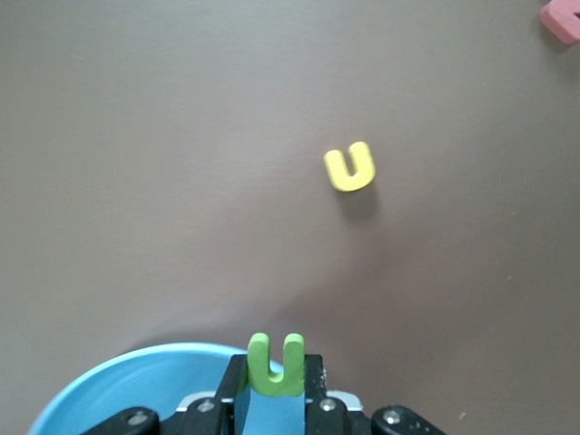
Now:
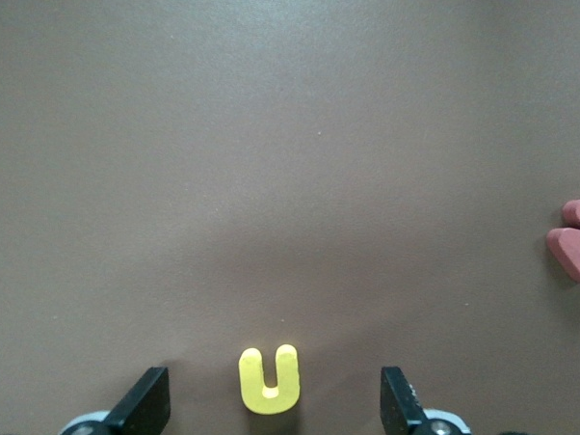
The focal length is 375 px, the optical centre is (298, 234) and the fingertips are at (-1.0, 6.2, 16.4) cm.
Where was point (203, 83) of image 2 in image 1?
out of view
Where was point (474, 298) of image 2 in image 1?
[489, 78]
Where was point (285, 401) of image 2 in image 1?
[365, 178]
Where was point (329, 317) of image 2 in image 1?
[383, 116]
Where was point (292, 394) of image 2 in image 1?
[369, 172]
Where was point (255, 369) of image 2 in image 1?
[338, 163]
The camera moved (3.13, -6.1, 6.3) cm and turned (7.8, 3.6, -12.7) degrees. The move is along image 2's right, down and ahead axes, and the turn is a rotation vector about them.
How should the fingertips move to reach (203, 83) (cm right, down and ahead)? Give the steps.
Same point in image 1: out of view, so can't triangulate
Depth ≈ 15.3 cm
Right of the camera = (x − centre x) × depth ÷ focal length = (203 − 298) × 15.3 ÷ 375 = -3.9 cm
Down from the camera = (y − centre y) × depth ÷ focal length = (83 − 234) × 15.3 ÷ 375 = -6.2 cm
From the fingertips = (right, down, depth) − fingertips = (-3.9, -6.2, 15.3) − (-1.0, 6.2, 16.4) = (-2.9, -12.4, -1.1) cm
Between the fingers? no
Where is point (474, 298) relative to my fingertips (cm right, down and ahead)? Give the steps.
Same point in image 1: (489, 78)
Lens distortion: small
Without the rotation = (489, 78) rotated by (-7.8, -3.6, 12.7) degrees = (476, 178)
Disparity in y = 178 − 298 = -120 px
Pixels from centre = 178 − 234 = -56 px
Depth = (focal length × move down − pixels from centre × move ahead) ÷ disparity = (375 × (-6.1) − (-56) × 6.3) ÷ (-120) = (-2287.5 − (-352.8)) ÷ (-120) = -1934.7 ÷ (-120) = 16.1 cm
Right of the camera = (x − centre x) × depth ÷ focal length = (474 − 298) × 16.1 ÷ 375 = 7.6 cm
Down from the camera = (y − centre y) × depth ÷ focal length = (298 − 234) × 16.1 ÷ 375 = 2.7 cm
From the fingertips = (right, down, depth) − fingertips = (7.6, 2.7, 16.1) − (-1.0, 6.2, 16.4) = (8.6, -3.5, -0.3) cm
Between the fingers? no
